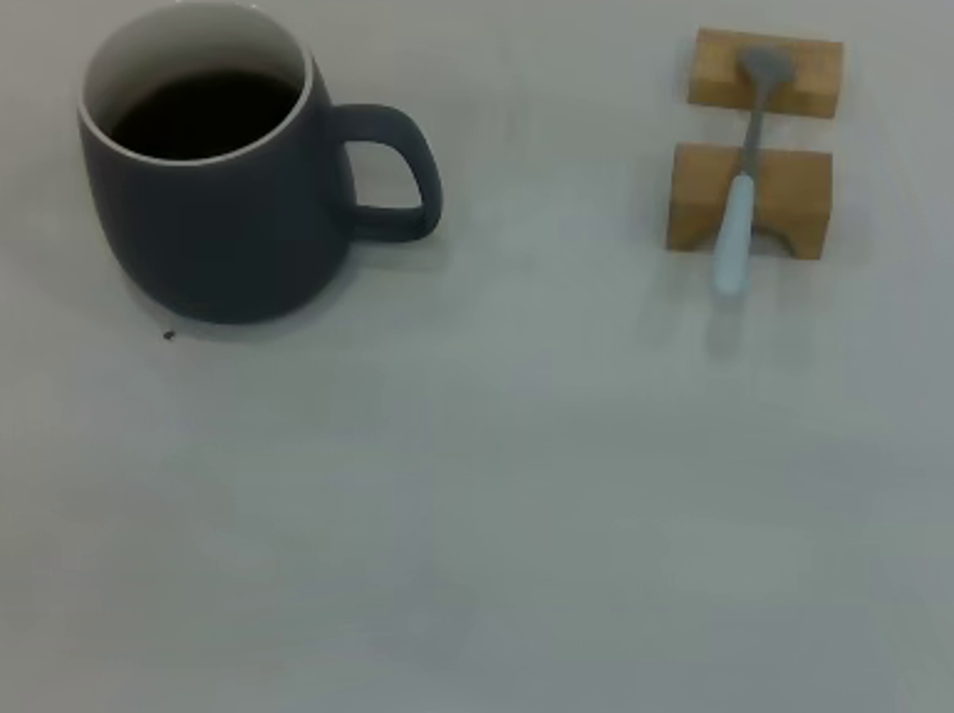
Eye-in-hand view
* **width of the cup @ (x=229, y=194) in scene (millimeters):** 95
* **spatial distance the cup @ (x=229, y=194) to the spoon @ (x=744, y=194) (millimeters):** 183
